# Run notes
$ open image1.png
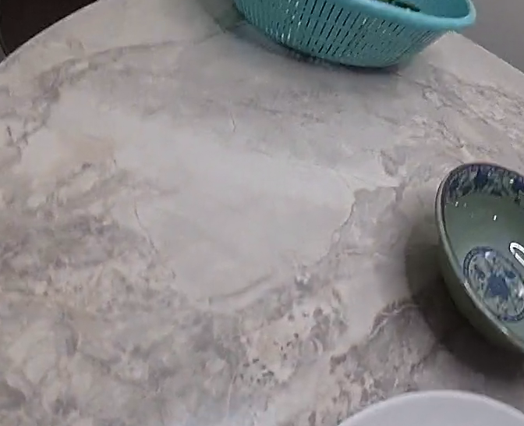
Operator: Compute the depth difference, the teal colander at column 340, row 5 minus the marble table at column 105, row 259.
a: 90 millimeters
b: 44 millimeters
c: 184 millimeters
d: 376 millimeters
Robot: a
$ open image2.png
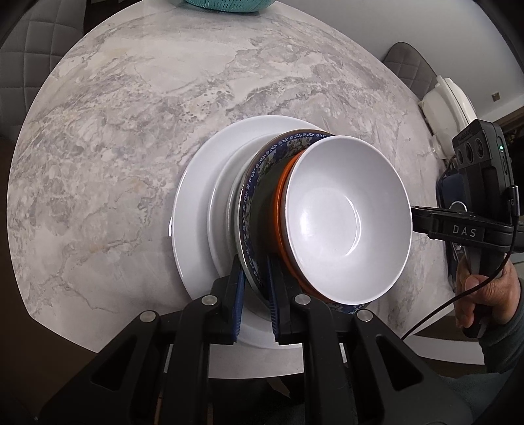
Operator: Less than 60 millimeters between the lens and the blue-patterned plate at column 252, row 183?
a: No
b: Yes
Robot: a
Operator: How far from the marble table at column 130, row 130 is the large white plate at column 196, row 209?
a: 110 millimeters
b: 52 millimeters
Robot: a
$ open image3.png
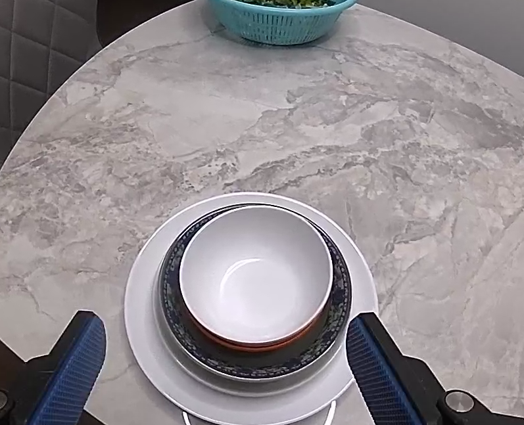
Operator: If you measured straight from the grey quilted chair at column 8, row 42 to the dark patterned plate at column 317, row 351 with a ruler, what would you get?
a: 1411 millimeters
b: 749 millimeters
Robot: b
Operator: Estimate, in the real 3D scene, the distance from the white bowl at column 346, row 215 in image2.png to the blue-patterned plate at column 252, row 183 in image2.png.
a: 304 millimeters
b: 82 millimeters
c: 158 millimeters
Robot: b
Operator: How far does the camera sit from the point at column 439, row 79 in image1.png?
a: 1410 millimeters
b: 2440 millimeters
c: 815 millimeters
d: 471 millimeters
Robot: d
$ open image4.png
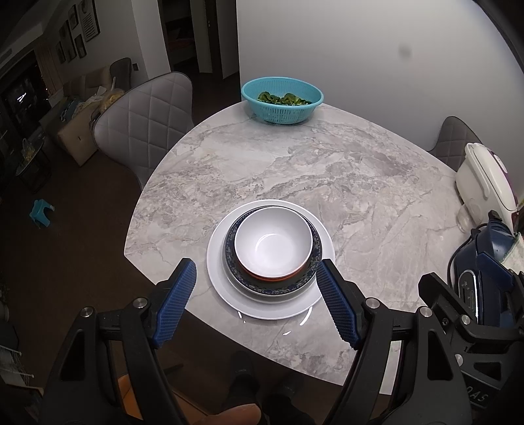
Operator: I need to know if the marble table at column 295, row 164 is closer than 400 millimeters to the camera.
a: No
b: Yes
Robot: a
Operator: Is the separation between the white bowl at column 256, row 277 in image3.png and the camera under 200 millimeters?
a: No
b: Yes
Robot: a
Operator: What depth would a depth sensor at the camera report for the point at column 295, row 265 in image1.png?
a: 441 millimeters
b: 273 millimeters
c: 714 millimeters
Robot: b
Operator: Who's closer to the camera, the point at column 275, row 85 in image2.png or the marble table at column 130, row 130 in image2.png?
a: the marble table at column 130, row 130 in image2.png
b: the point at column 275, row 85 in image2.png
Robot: a
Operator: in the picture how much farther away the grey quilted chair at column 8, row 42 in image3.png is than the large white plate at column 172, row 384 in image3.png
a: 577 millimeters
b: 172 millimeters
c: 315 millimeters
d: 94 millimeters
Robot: c
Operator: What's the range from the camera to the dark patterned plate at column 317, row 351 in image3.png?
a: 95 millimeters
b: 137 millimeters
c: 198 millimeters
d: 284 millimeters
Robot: d
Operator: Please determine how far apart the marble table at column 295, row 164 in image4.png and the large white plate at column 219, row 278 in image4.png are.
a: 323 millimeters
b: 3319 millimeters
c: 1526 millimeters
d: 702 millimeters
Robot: a
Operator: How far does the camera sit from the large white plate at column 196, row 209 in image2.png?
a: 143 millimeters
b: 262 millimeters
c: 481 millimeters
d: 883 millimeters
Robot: a
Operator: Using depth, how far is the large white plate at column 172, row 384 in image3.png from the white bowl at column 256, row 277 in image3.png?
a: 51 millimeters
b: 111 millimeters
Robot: b
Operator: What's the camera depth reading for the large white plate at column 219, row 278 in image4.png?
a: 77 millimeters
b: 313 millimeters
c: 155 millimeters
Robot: b
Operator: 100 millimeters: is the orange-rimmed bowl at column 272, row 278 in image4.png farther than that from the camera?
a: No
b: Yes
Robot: b
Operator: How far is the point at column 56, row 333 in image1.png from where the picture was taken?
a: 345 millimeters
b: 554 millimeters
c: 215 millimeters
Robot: c
